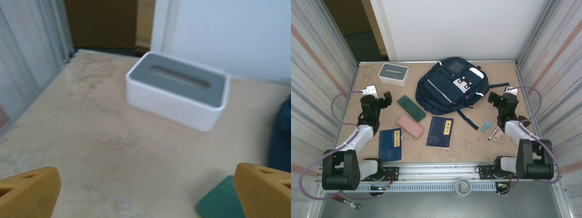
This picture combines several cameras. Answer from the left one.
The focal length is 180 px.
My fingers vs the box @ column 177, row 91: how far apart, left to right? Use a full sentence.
The horizontal offset in the image from the tool tip to the box @ column 177, row 91 is 5.2 centimeters to the right.

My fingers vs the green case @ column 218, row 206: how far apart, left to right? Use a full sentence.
The horizontal offset in the image from the tool tip to the green case @ column 218, row 206 is 8.7 centimeters to the right.

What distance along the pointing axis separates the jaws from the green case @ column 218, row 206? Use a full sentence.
Ignoring sideways offset, the green case @ column 218, row 206 is ahead of the fingertips along the approach axis by 7.3 centimeters.

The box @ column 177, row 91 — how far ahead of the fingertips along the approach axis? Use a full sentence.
The fingertips would draw even with the box @ column 177, row 91 after a forward move of 21.9 centimeters.

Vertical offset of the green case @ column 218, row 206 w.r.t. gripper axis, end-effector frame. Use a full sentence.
The TCP, moving up or down in the tool frame to center on the green case @ column 218, row 206, needs to go 12.8 centimeters down.

